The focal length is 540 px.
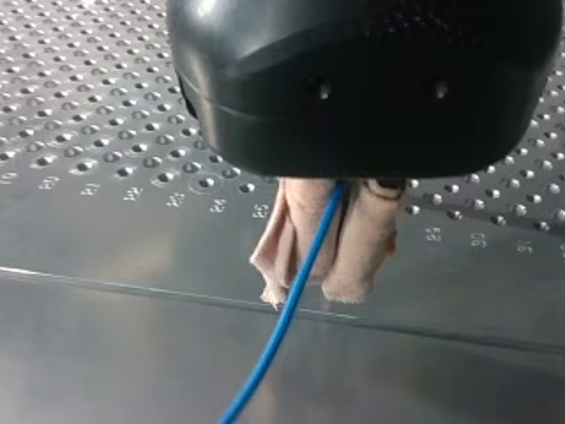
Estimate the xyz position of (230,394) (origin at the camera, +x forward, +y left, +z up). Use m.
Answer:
(0.178, 0.017, -0.061)

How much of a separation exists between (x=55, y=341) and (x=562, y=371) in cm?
18.0

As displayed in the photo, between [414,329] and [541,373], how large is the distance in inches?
1.83

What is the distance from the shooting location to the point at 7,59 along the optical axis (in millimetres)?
344

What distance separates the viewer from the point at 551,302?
0.695 ft

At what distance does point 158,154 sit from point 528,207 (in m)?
0.185

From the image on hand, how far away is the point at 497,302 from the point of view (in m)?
0.211

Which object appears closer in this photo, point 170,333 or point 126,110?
point 170,333

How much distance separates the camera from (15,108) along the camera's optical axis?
11.97 inches

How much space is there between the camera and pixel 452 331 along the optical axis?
200 mm

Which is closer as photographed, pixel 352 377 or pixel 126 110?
pixel 352 377

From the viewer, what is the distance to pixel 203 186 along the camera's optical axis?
261 mm

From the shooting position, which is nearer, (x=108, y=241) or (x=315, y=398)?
(x=315, y=398)

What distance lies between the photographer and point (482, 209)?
254 millimetres

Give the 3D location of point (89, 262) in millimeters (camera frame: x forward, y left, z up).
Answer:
(220, 78, -20)

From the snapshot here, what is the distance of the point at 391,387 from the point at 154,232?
0.118m

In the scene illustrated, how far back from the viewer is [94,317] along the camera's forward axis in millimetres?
199
